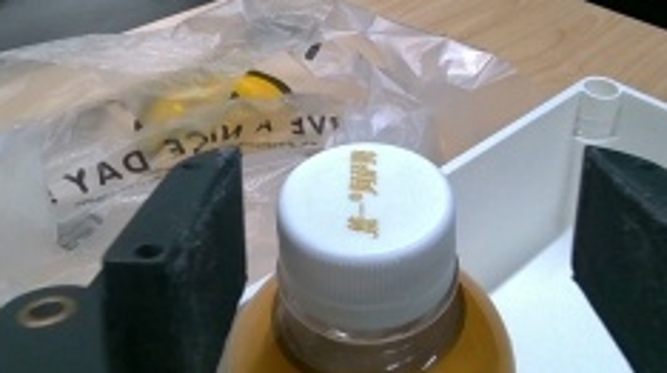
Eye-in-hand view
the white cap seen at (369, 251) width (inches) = 1
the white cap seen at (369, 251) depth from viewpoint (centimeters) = 9
